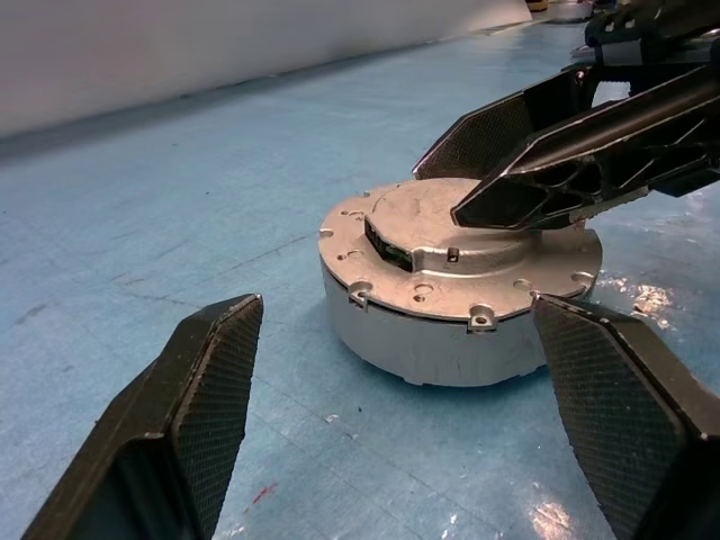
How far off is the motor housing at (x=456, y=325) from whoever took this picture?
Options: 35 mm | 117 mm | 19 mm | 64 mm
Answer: 117 mm
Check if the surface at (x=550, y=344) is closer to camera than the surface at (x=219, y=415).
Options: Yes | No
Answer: No
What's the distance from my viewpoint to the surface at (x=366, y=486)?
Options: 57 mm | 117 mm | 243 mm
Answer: 117 mm
